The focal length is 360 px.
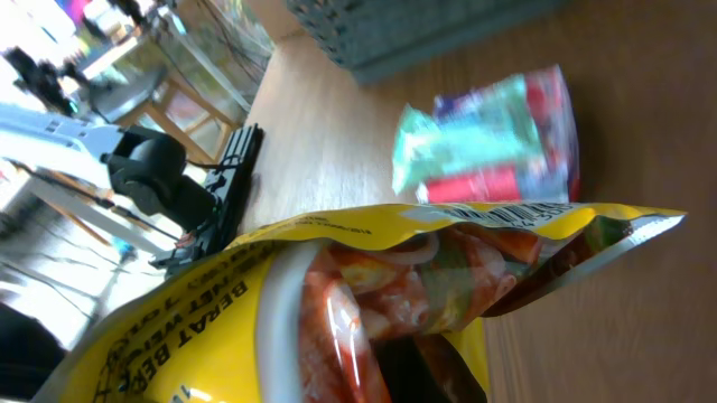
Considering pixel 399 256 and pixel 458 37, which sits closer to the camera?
pixel 399 256

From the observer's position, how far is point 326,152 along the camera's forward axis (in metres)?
0.54

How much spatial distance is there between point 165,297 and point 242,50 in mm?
2549

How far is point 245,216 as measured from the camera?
0.53 metres

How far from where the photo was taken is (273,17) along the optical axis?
2.763 ft

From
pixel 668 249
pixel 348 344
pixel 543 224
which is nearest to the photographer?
pixel 348 344

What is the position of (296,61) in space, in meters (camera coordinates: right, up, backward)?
(-0.128, 0.303, -0.787)

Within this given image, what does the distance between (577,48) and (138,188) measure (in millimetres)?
548

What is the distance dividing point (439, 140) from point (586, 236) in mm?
208

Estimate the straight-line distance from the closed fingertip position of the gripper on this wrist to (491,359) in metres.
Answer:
0.23

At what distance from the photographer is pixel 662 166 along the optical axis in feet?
1.00

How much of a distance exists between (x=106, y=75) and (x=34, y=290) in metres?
1.21

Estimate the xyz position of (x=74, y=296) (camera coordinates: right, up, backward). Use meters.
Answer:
(-1.565, -0.532, -2.006)

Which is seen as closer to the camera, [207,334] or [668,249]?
[207,334]

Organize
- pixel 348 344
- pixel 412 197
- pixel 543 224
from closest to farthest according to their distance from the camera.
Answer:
pixel 348 344
pixel 543 224
pixel 412 197

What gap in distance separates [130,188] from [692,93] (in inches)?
23.23

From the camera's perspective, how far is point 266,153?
61.3cm

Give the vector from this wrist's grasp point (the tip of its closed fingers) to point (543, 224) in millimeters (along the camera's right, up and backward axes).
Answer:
(51, 28, -3)

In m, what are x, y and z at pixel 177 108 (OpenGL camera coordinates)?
(-0.901, 0.470, -1.833)

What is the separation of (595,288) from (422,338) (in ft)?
0.83

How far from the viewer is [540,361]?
26.2 centimetres

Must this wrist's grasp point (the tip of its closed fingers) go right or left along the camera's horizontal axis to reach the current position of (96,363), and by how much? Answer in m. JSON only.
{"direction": "left", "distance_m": 0.049}

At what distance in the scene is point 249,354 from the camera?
0.06 metres

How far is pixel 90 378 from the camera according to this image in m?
0.07

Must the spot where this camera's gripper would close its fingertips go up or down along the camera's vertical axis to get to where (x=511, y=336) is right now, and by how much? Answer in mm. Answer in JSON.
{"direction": "down", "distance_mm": 70}

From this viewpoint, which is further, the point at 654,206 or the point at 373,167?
the point at 373,167

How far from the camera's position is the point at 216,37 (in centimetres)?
221.4
